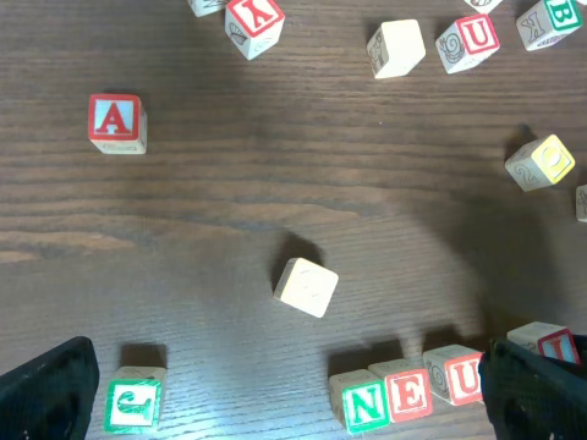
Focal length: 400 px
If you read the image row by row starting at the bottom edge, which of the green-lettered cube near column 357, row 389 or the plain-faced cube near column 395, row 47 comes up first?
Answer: The green-lettered cube.
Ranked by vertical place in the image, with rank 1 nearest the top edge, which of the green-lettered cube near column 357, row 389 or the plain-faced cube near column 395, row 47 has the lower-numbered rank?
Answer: The plain-faced cube.
